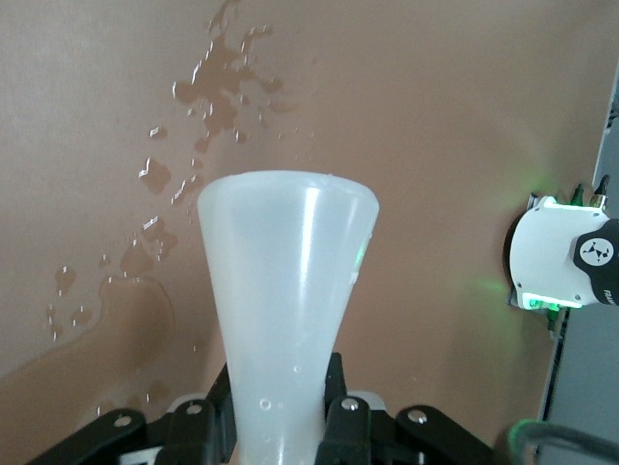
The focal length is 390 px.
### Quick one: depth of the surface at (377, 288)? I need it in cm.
Roughly 46.1 centimetres.

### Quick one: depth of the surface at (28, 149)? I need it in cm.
Roughly 26.9 centimetres.

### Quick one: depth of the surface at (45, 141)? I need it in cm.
Roughly 27.4 centimetres.

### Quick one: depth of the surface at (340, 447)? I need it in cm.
Roughly 9.0 centimetres.

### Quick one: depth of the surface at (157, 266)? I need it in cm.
Roughly 32.3 centimetres.

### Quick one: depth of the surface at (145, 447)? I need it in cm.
Roughly 10.6 centimetres.

